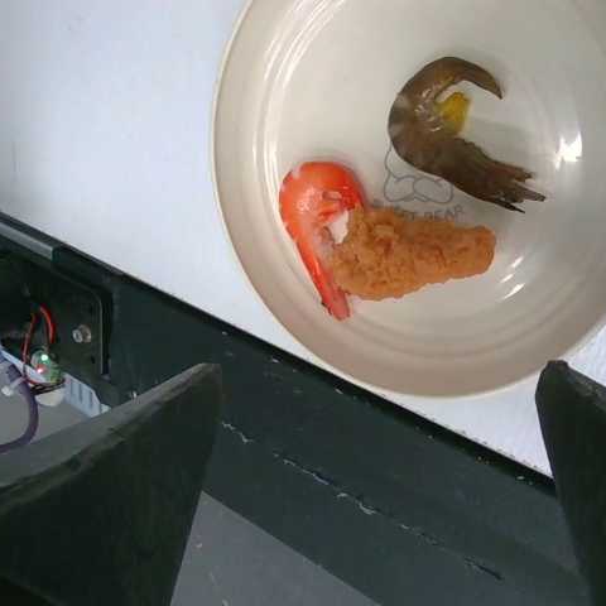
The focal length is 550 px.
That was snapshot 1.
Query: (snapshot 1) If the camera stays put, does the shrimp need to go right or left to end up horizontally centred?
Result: left
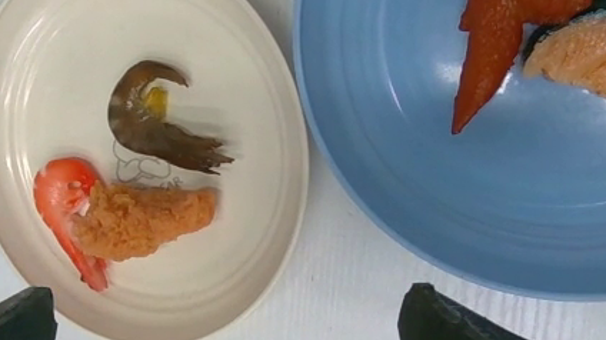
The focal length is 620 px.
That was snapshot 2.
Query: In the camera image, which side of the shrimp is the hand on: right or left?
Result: right
